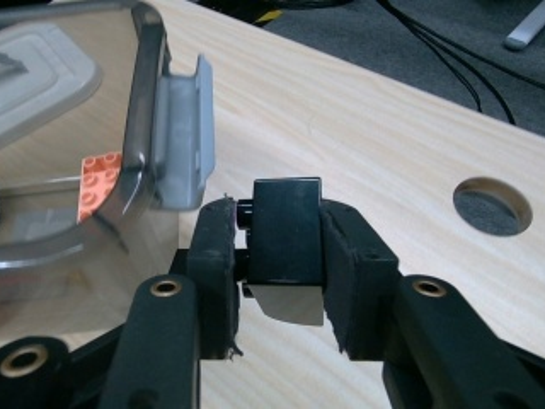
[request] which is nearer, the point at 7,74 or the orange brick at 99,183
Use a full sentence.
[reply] Of the point at 7,74 and the orange brick at 99,183, nearest the camera position is the orange brick at 99,183.
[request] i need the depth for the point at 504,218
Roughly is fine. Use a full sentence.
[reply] The camera sees the point at 504,218 at a depth of 28 centimetres.
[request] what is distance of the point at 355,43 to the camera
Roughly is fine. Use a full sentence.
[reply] Along the camera's viewing axis, the point at 355,43 is 143 centimetres out.
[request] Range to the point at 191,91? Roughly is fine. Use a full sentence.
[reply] The point at 191,91 is at a depth of 19 centimetres.
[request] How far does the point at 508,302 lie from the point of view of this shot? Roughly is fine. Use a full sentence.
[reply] The range from the camera to the point at 508,302 is 23 centimetres.
